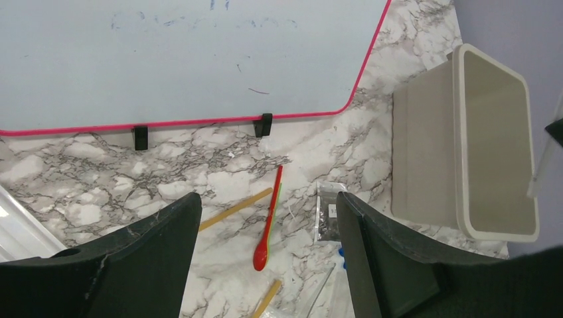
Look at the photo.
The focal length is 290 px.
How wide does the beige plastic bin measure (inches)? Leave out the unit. 9.1
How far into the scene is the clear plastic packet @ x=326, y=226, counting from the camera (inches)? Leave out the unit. 17.2
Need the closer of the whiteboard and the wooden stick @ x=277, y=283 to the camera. whiteboard
